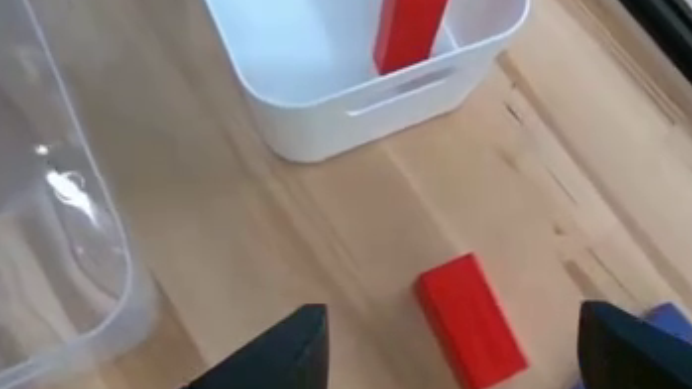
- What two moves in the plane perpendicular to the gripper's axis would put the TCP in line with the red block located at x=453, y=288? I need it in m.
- 0.013 m right, 0.082 m down.
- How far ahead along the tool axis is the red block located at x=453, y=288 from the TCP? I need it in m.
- 0.177 m.
